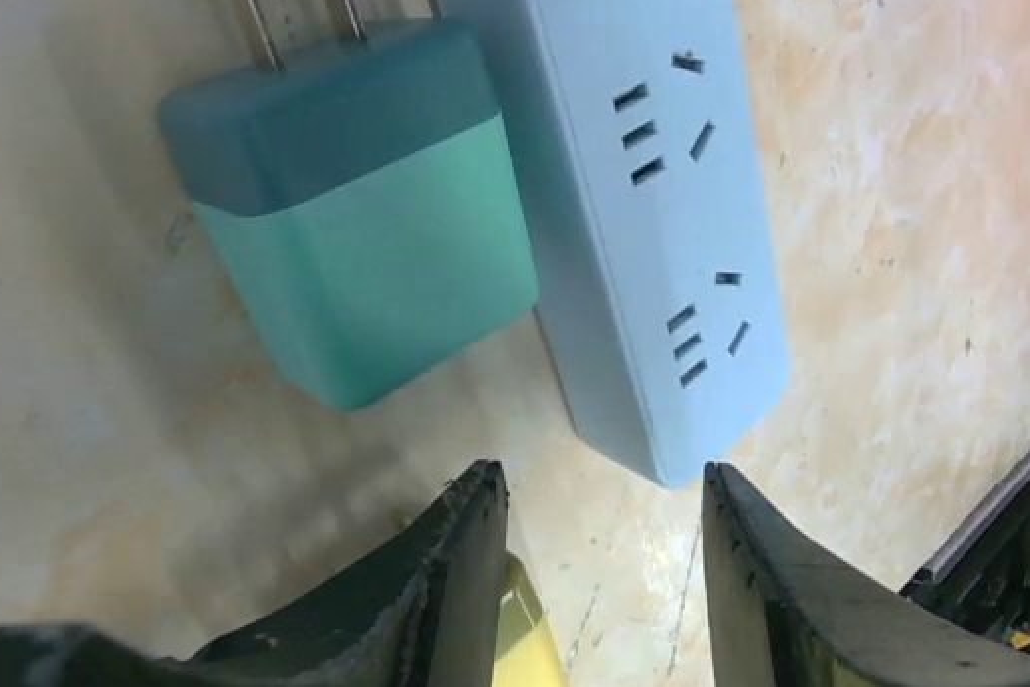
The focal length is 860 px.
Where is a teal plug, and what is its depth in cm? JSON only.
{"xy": [334, 143], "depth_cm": 10.8}
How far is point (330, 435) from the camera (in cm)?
14.8
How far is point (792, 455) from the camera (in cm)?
25.3
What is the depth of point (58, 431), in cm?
11.9
